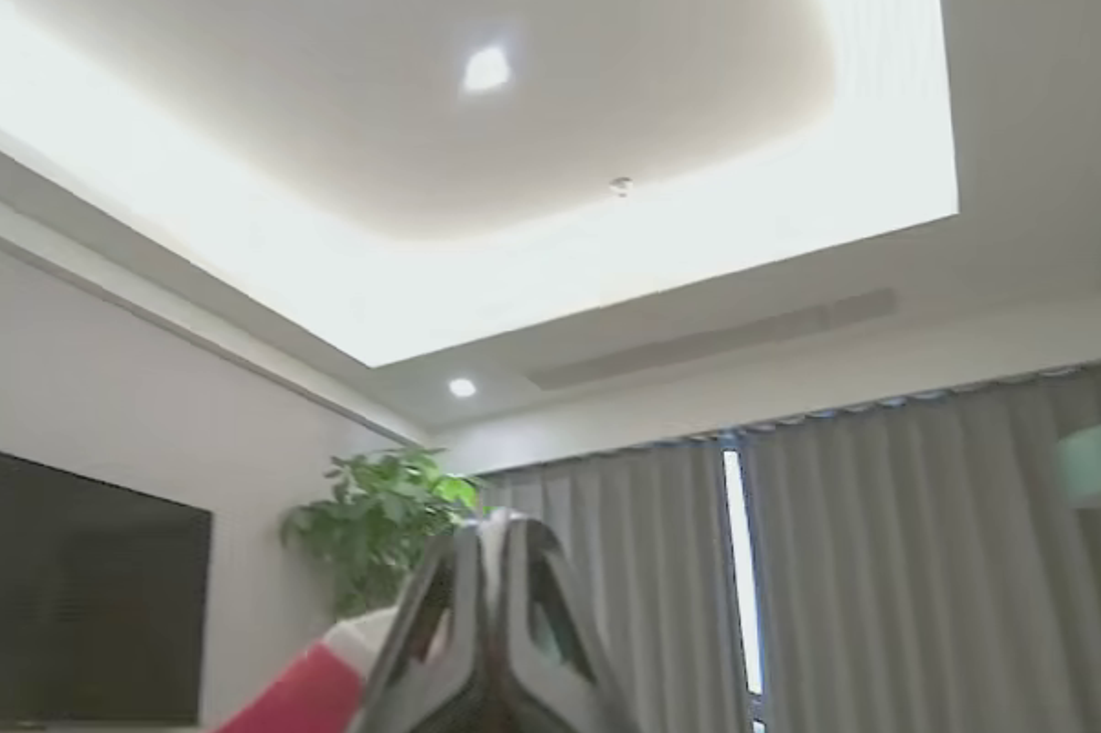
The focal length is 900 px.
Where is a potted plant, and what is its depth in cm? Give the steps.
Position in the image: (397, 501)
Edges: (328, 569), (438, 449)
Span in the image = sqrt((438 - 328)^2 + (569 - 449)^2) = 163 px
Physical span: about 64.1 cm
Distance = focal length * physical span / span in the image = 900 * 64.1 / 163 = 353.9 cm
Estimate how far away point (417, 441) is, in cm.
434.6
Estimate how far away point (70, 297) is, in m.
2.773
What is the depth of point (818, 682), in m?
3.386
